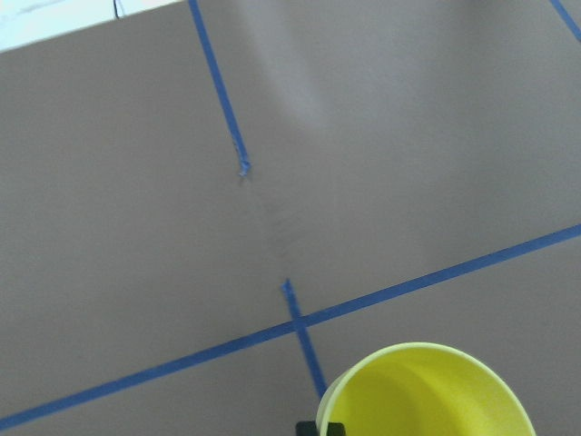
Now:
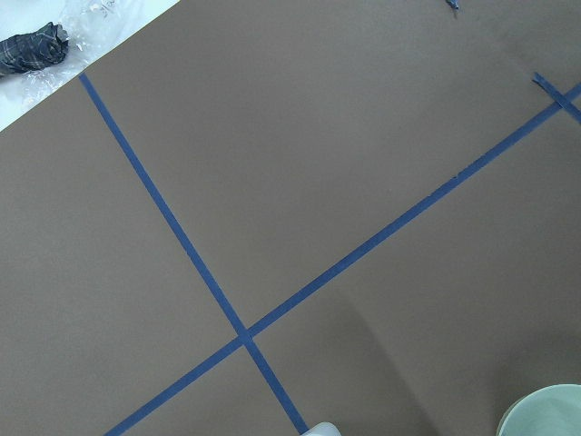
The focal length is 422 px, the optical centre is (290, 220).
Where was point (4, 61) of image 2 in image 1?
out of view
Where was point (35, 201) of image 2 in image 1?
out of view
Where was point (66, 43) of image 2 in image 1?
out of view
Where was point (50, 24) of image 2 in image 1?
out of view
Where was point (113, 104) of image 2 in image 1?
out of view
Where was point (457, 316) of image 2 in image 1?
out of view
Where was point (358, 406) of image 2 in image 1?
out of view
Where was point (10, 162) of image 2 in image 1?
out of view
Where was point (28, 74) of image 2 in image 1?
out of view
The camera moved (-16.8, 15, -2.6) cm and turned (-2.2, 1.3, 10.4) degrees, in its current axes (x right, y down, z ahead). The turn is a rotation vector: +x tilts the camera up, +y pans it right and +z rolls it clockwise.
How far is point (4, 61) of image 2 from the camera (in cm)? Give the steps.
In image 1: out of view, so can't triangulate
Depth by eye ≈ 63.0 cm
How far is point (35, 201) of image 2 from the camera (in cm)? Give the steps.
In image 1: out of view, so can't triangulate
Depth by eye ≈ 49.7 cm
